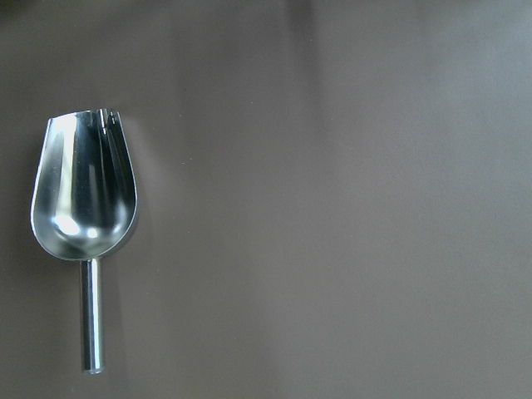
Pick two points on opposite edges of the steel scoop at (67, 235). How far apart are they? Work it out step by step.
Real size ≈ 7.3 cm
Edges: (34, 230), (118, 244)
Size in pixels = sqrt((118 - 34)^2 + (244 - 230)^2) = 85 px
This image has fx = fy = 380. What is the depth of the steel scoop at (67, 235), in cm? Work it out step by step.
Depth = focal length * real size / size in pixels = 380 * 7.3 / 85 = 32.6 cm
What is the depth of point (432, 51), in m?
0.364
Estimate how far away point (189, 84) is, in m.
0.374
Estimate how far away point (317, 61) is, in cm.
36.9
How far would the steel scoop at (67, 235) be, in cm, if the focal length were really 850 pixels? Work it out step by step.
Depth = focal length * real size / size in pixels = 850 * 7.3 / 85 = 73.0 cm
